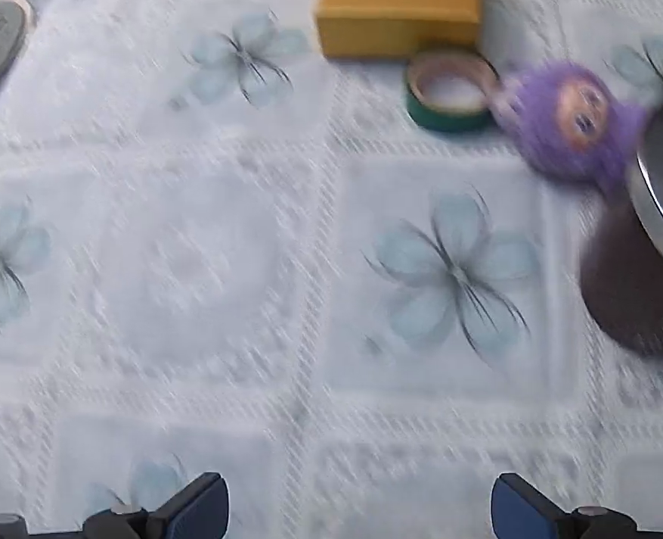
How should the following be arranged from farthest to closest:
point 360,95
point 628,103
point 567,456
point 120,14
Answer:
point 120,14
point 360,95
point 628,103
point 567,456

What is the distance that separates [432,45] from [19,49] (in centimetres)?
30.3

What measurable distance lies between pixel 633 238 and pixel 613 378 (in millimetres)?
76

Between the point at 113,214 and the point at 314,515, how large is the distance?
18.1cm

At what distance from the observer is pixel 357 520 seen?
0.208m

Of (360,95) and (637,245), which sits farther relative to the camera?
(360,95)

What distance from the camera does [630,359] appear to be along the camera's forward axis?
0.219 m

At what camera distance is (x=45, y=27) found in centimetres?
36.6

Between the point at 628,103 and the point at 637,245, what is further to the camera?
the point at 628,103

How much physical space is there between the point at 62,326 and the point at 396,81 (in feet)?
0.701

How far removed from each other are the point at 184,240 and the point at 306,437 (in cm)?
11.3

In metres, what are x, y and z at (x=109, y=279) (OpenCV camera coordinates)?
(-0.110, 0.003, 0.267)

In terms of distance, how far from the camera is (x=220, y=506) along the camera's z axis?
0.132m

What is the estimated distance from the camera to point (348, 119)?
28.5 centimetres

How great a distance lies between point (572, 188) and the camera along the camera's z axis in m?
0.255

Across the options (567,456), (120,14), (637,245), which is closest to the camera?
(637,245)

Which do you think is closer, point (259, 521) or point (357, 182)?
point (259, 521)

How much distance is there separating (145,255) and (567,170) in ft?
0.672

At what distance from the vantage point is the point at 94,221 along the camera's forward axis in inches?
11.11

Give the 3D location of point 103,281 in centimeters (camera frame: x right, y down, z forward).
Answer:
(-11.4, 0.3, 26.7)

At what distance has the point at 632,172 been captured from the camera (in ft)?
0.521

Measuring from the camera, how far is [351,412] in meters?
0.226

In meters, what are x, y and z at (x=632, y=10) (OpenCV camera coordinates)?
(0.189, -0.176, 0.303)
